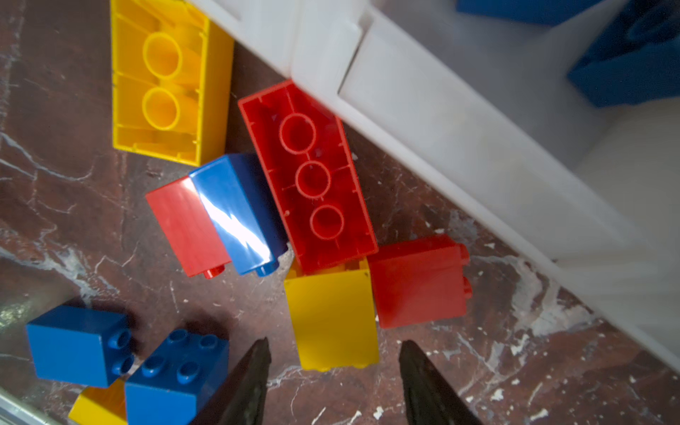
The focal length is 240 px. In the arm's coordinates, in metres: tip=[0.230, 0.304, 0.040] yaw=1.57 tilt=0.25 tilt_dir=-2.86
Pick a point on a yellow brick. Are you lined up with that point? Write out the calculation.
Yellow brick: pixel (331, 295)
Spot straight below the gripper: (329, 349)
Gap right in the picture ≈ 0.001 m
Gap up in the picture ≈ 0.022 m
Picture right, in the arm's axes = (cos(yaw), sin(yaw)) = (cos(1.57), sin(1.57)) = (0.001, 1.000)
Picture up, in the arm's axes = (-sin(yaw), cos(yaw)) = (-1.000, 0.001)
Move = gap right × picture right + gap up × picture up = 0.001 × (0.001, 1.000) + 0.022 × (-1.000, 0.001) = (-0.022, 0.001) m
New position = tip + move = (0.230, 0.304) + (-0.022, 0.001) = (0.208, 0.305) m
Distance to move = √((-0.022)² + 0.001²) = 0.022 m
Lined up (within 0.02 m)? 0.022 ≥ 0.02, so no
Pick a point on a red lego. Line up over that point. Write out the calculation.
Red lego: pixel (296, 131)
Spot straight below the gripper: (329, 349)
Gap right in the picture ≈ -0.012 m
Gap up in the picture ≈ 0.078 m
Picture right, in the arm's axes = (cos(yaw), sin(yaw)) = (cos(1.57), sin(1.57)) = (0.001, 1.000)
Picture up, in the arm's axes = (-sin(yaw), cos(yaw)) = (-1.000, 0.001)
Move = gap right × picture right + gap up × picture up = -0.012 × (0.001, 1.000) + 0.078 × (-1.000, 0.001) = (-0.078, -0.012) m
New position = tip + move = (0.230, 0.304) + (-0.078, -0.012) = (0.152, 0.292) m
Distance to move = √((-0.078)² + (-0.012)²) = 0.079 m
Already lined up (within 0.02 m)? 0.079 ≥ 0.02, so no
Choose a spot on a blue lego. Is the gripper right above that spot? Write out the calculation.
Blue lego: pixel (79, 340)
Spot straight below the gripper: (329, 349)
Gap right in the picture ≈ -0.126 m
Gap up in the picture ≈ -0.013 m, after correcting for the viewing angle (in raw pixels, the point is above the landing spot)
Picture right, in the arm's axes = (cos(yaw), sin(yaw)) = (cos(1.57), sin(1.57)) = (0.001, 1.000)
Picture up, in the arm's axes = (-sin(yaw), cos(yaw)) = (-1.000, 0.001)
Move = gap right × picture right + gap up × picture up = -0.126 × (0.001, 1.000) + (-0.013) × (-1.000, 0.001) = (0.013, -0.126) m
New position = tip + move = (0.230, 0.304) + (0.013, -0.126) = (0.243, 0.178) m
Distance to move = √(0.013² + (-0.126)²) = 0.127 m
Lined up (within 0.02 m)? 0.127 ≥ 0.02, so no
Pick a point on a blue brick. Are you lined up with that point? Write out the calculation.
Blue brick: pixel (230, 182)
Spot straight below the gripper: (329, 349)
Gap right in the picture ≈ -0.032 m
Gap up in the picture ≈ 0.062 m
Picture right, in the arm's axes = (cos(yaw), sin(yaw)) = (cos(1.57), sin(1.57)) = (0.001, 1.000)
Picture up, in the arm's axes = (-sin(yaw), cos(yaw)) = (-1.000, 0.001)
Move = gap right × picture right + gap up × picture up = -0.032 × (0.001, 1.000) + 0.062 × (-1.000, 0.001) = (-0.062, -0.032) m
New position = tip + move = (0.230, 0.304) + (-0.062, -0.032) = (0.168, 0.272) m
Distance to move = √((-0.062)² + (-0.032)²) = 0.070 m
Lined up (within 0.02 m)? 0.070 ≥ 0.02, so no
